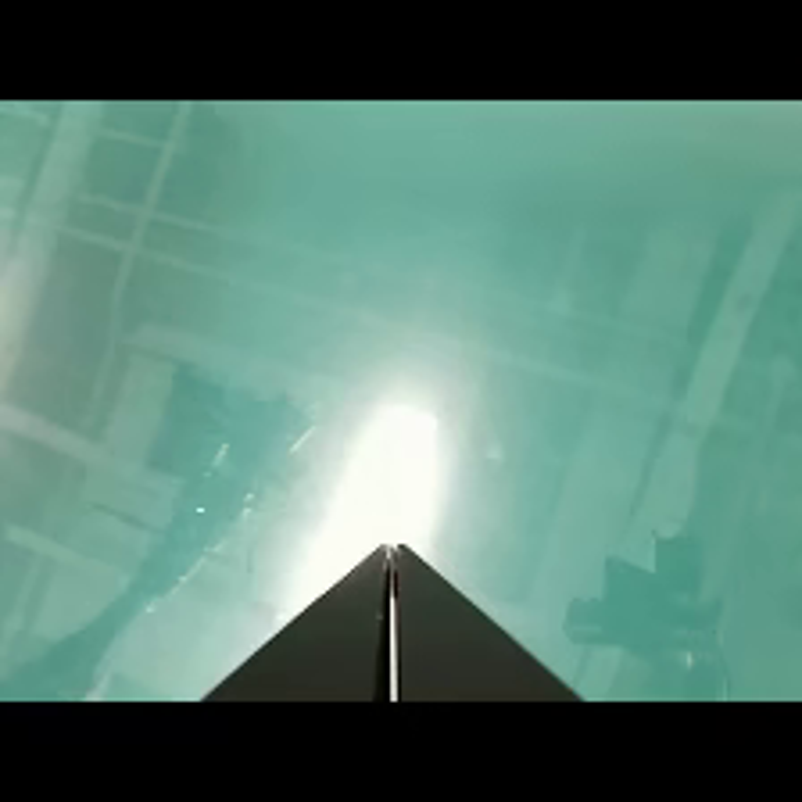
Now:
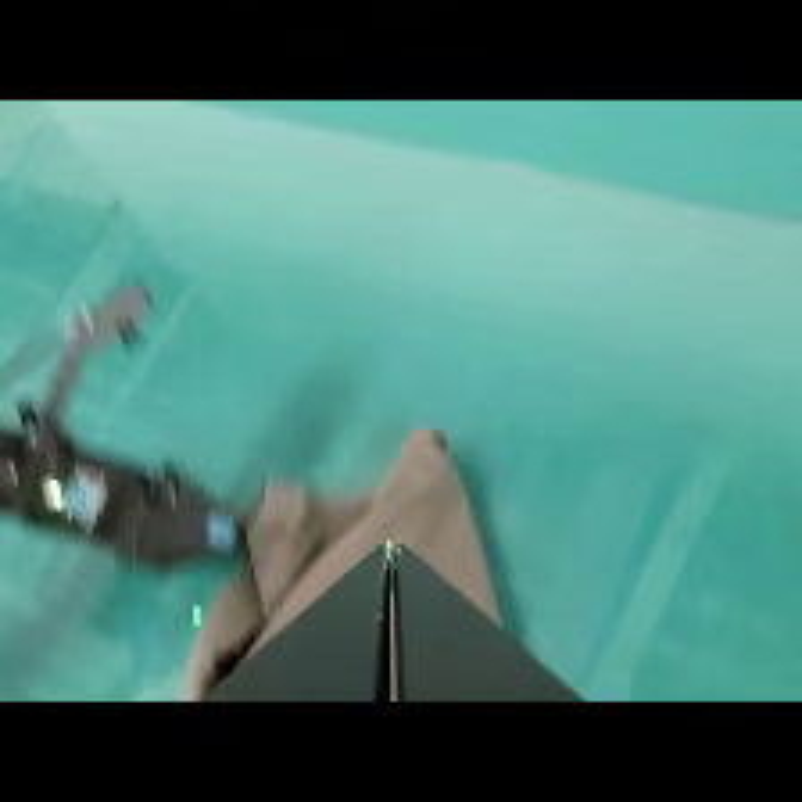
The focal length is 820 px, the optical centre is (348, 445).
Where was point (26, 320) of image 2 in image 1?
out of view
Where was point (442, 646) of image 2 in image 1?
on the gripper
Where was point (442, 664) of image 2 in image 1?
on the gripper
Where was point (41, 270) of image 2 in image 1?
out of view
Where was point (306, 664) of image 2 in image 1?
on the gripper
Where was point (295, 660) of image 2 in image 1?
on the gripper
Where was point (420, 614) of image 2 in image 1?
on the gripper
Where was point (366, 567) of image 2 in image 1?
on the gripper
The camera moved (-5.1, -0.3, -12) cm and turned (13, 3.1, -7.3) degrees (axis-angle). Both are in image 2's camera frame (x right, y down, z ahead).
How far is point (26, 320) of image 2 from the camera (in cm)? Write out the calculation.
Match in image 1: out of view, so can't triangulate
Depth: about 73.3 cm
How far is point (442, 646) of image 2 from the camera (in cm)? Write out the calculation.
Match in image 1: it moves with the camera, so can't triangulate
Depth: about 11.9 cm
